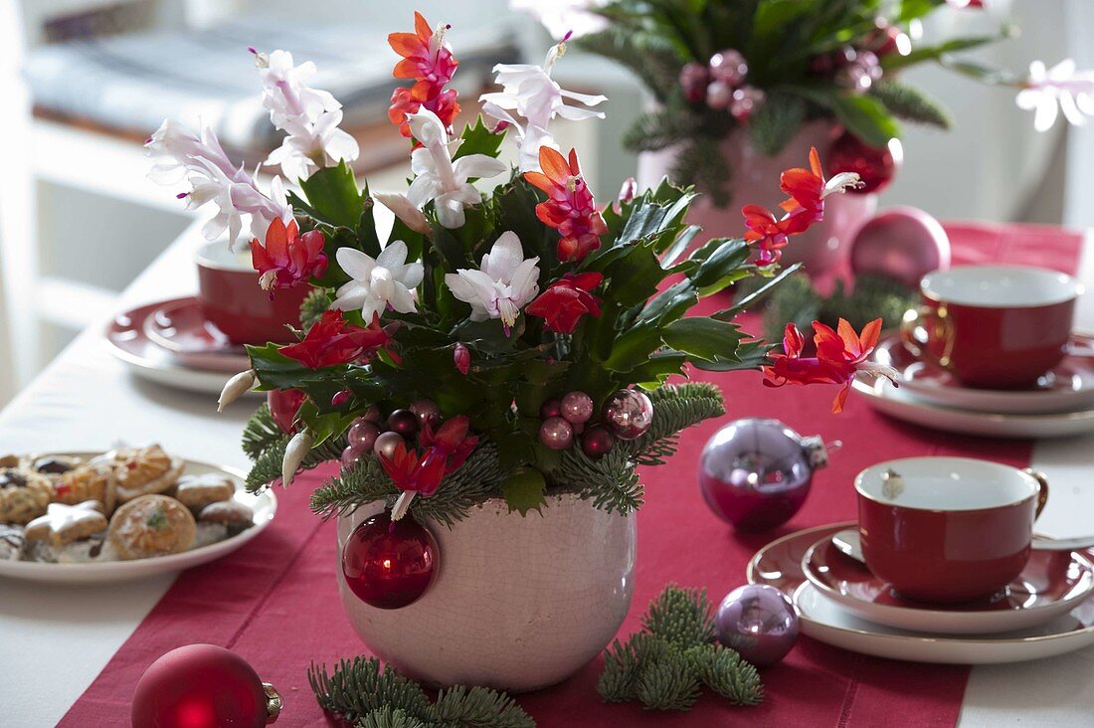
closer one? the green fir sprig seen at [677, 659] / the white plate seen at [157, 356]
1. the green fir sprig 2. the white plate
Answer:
1
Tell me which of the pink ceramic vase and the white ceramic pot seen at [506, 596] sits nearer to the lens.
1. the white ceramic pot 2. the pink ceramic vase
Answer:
1
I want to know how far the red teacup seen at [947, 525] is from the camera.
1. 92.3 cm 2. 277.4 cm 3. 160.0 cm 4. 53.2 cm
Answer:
1
